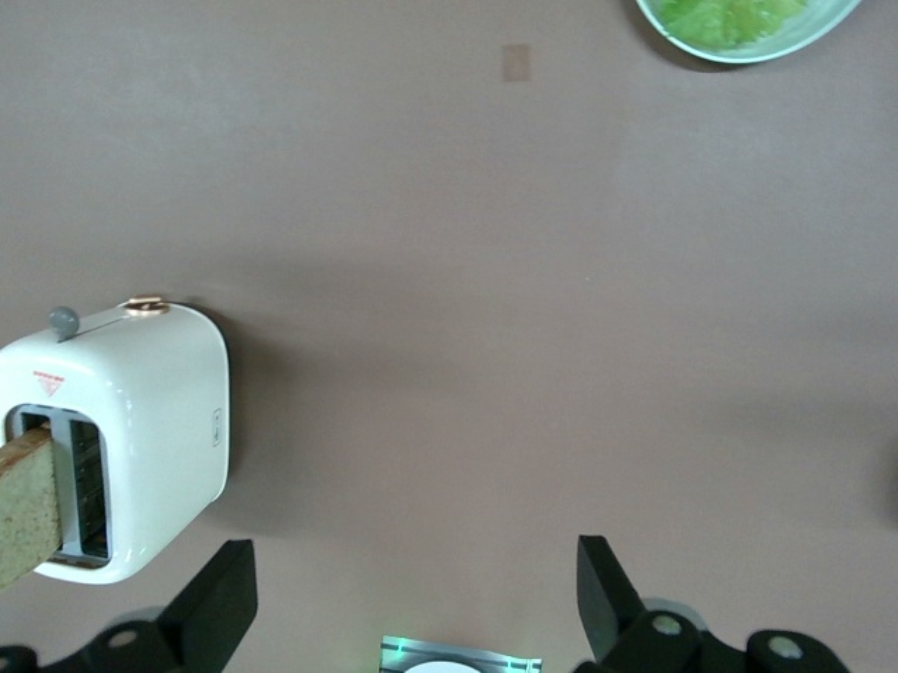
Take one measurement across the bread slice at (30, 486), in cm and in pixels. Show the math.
Physical size: about 11.3 cm
Opposite edges: (30, 431), (30, 571)
Apparent size = 571 - 431 = 140 px
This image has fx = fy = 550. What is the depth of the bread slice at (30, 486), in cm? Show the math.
Distance = focal length * physical size / apparent size = 550 * 11.3 / 140 = 44.4 cm
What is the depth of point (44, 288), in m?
0.58
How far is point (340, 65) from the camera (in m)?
0.48
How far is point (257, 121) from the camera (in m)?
0.51
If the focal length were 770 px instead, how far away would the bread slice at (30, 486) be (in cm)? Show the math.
Distance = focal length * physical size / apparent size = 770 * 11.3 / 140 = 62.1 cm
